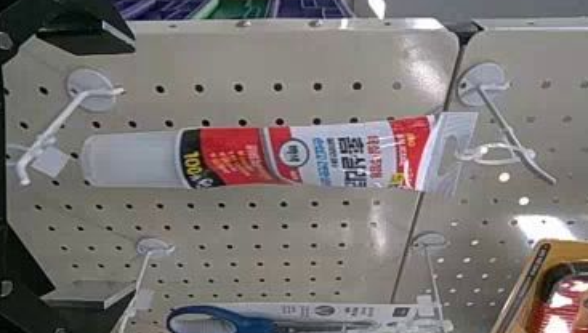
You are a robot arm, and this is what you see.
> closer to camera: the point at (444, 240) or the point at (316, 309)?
point at (316, 309)
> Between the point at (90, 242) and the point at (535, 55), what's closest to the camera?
point at (535, 55)
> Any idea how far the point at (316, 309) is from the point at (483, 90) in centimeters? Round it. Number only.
21
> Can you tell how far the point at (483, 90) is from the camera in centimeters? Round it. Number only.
24
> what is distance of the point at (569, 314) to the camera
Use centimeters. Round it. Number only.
28
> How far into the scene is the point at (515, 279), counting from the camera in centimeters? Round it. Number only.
39
